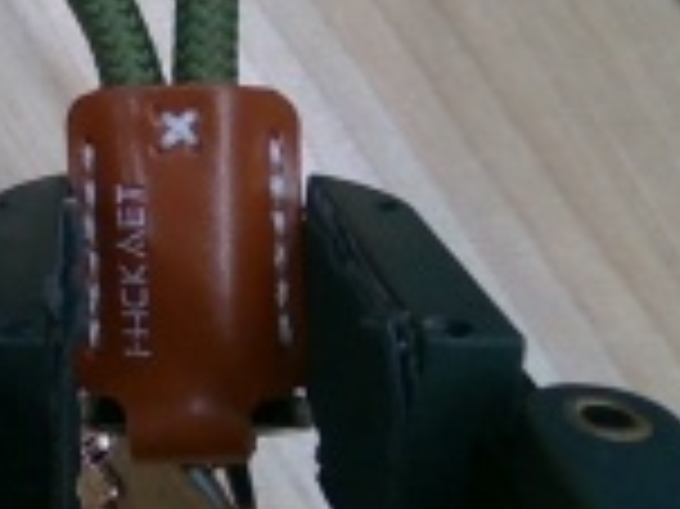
Question: What depth does the camera see point (475, 304) at? A rough figure will do. Answer in a sentence.
Answer: I'd say 0.08 m.

Question: what depth is point (668, 173) at
A rough figure will do. Tell me briefly.
Answer: Approximately 0.21 m.

Question: hey which is further back, point (623, 65) or point (186, 56)
Answer in a sentence.
Answer: I'd go with point (623, 65).

Question: Seen from the camera, which is farther off, point (340, 105) or point (335, 421)? Answer in a sentence.
Answer: Point (340, 105) is the farther one.

Question: Point (529, 78) — depth? A rough figure will do. Answer in a sentence.
Answer: Point (529, 78) sits about 0.21 m away.

